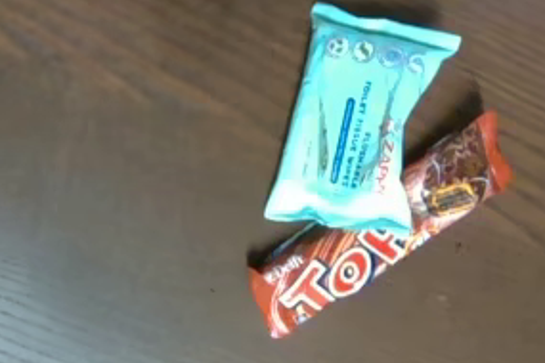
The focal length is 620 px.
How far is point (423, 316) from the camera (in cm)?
40.2
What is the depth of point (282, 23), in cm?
37.3
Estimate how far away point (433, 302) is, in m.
0.402
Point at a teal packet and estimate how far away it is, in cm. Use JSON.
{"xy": [377, 58], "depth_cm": 34.6}
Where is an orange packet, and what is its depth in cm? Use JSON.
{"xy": [331, 260], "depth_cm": 36.1}
